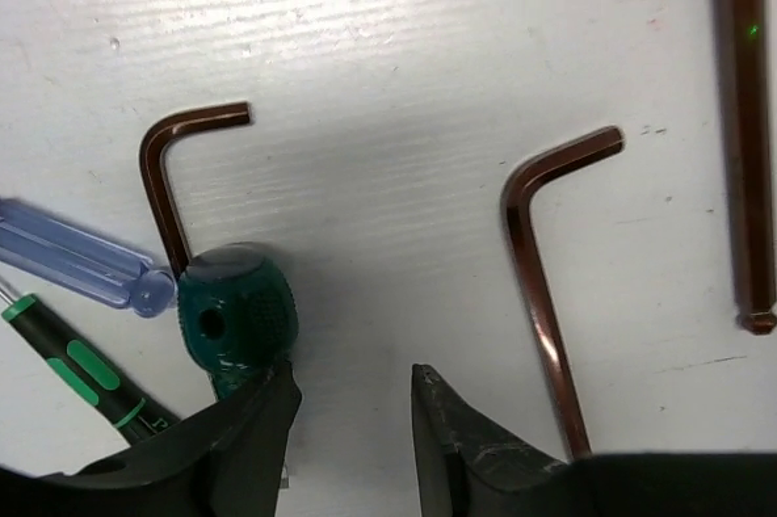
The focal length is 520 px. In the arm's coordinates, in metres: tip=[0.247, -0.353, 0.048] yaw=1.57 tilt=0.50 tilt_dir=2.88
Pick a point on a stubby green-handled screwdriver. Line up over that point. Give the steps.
Stubby green-handled screwdriver: at (137, 416)
Spot straight below the gripper: (340, 329)
Offset right in the image: about -0.072 m
Offset up in the image: about -0.027 m
Image right, in the arm's axes = (cos(yaw), sin(yaw)) = (cos(1.57), sin(1.57)) = (0.001, 1.000)
Image up, in the arm's axes = (-sin(yaw), cos(yaw)) = (-1.000, 0.001)
Move = offset right * image right + offset up * image up = -0.072 * (0.001, 1.000) + (-0.027) * (-1.000, 0.001) = (0.027, -0.072) m
New position = tip + move = (0.247, -0.353) + (0.027, -0.072) = (0.274, -0.425) m
Distance to move = sqrt(0.027^2 + (-0.072)^2) = 0.077 m
Lined up before moving (within 0.02 m)? 0.077 >= 0.02, so no
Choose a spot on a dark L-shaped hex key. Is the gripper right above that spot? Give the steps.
Dark L-shaped hex key: at (604, 142)
Spot straight below the gripper: (340, 329)
Offset right in the image: about 0.080 m
Offset up in the image: about 0.061 m
Image right, in the arm's axes = (cos(yaw), sin(yaw)) = (cos(1.57), sin(1.57)) = (0.001, 1.000)
Image up, in the arm's axes = (-sin(yaw), cos(yaw)) = (-1.000, 0.001)
Move = offset right * image right + offset up * image up = 0.080 * (0.001, 1.000) + 0.061 * (-1.000, 0.001) = (-0.061, 0.080) m
New position = tip + move = (0.247, -0.353) + (-0.061, 0.080) = (0.186, -0.273) m
Distance to move = sqrt((-0.061)^2 + 0.080^2) = 0.101 m
Lined up (within 0.02 m)? 0.101 >= 0.02, so no
